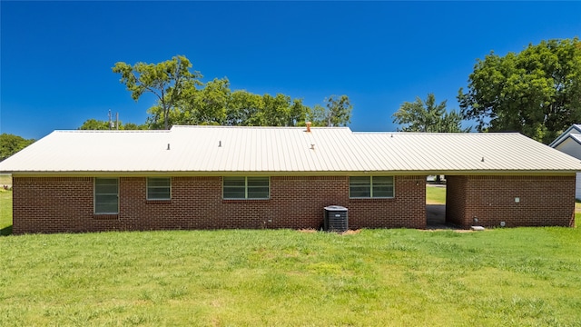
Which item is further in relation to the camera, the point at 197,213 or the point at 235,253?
the point at 197,213

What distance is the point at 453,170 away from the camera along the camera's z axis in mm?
12477

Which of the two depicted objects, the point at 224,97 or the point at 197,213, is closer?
the point at 197,213

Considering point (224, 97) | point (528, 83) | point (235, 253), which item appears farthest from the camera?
point (224, 97)

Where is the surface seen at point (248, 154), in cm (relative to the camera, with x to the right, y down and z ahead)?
(-159, -32, 1334)

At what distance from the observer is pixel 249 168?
1204 centimetres

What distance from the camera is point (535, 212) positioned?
13.0 metres

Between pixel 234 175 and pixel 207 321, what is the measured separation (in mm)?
7452

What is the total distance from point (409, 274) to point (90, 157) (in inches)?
440

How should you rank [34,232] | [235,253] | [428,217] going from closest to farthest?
[235,253], [34,232], [428,217]

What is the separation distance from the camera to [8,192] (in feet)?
89.3

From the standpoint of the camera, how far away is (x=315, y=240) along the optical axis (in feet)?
33.9

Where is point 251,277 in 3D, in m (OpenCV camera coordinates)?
(-0.78, 2.24, 6.96)

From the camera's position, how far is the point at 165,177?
12.2 metres

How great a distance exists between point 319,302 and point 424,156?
954 centimetres

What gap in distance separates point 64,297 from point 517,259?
946 cm

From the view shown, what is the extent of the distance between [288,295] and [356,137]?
10.9 meters

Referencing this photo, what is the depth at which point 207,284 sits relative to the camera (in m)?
6.54

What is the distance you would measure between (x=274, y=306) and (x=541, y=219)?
1202 centimetres

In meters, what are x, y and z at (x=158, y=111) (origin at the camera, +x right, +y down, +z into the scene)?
(-14.41, -5.69, 38.62)

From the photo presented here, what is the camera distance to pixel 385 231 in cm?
1198

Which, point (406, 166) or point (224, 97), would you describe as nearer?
point (406, 166)

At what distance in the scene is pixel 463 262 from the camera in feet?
26.5
